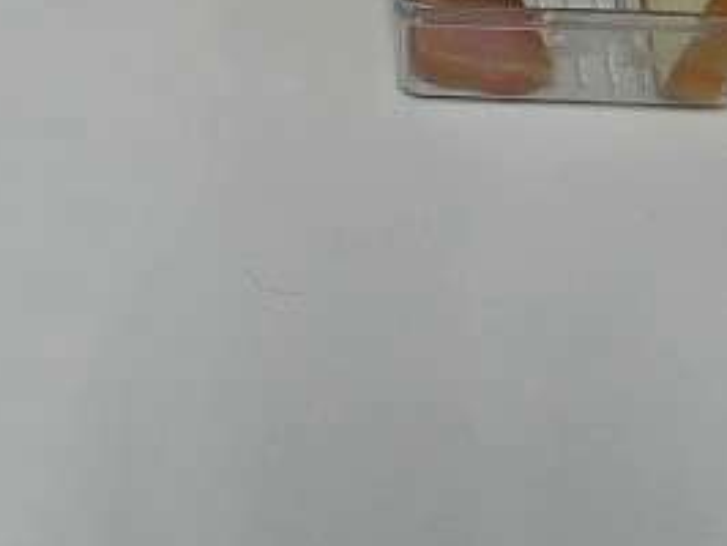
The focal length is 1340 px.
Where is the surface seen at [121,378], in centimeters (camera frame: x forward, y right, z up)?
(40.0, -7.1, -3.1)

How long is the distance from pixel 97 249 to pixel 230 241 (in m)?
0.043

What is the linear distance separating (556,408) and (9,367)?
16.1 cm

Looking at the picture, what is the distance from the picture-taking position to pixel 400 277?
0.431 meters

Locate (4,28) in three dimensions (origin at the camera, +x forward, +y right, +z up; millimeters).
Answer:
(475, -130, 88)

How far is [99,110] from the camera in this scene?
1.500 feet

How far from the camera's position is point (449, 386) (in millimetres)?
410

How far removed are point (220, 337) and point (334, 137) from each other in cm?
8.9

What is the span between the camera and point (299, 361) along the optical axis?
1.343 ft

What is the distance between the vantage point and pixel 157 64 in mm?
472

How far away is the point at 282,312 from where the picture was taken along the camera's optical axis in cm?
41.9

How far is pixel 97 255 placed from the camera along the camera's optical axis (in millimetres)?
424

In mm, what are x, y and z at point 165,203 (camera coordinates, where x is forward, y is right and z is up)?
(438, -65, 22)

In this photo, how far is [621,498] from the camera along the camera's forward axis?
1.297ft

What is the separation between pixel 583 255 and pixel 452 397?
0.071 metres

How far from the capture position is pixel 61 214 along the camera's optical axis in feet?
1.415

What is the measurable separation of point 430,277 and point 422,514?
0.261ft

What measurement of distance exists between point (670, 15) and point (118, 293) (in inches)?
7.86
